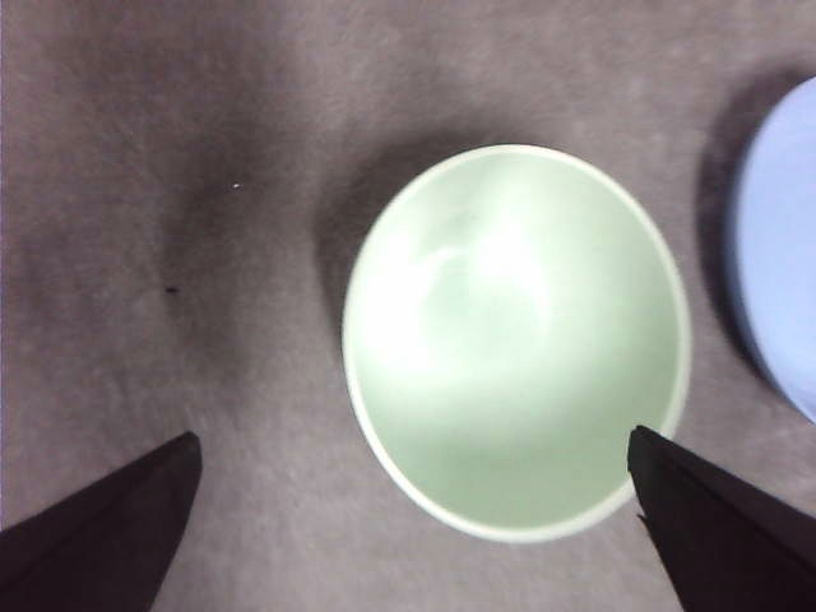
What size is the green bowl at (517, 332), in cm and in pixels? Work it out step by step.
Real span ≈ 14.0 cm
Opposite edges: (517, 145), (517, 541)
Span in the image = 541 − 145 = 396 px
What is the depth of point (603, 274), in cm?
24.7
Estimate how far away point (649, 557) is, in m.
0.285
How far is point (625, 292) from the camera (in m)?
0.244
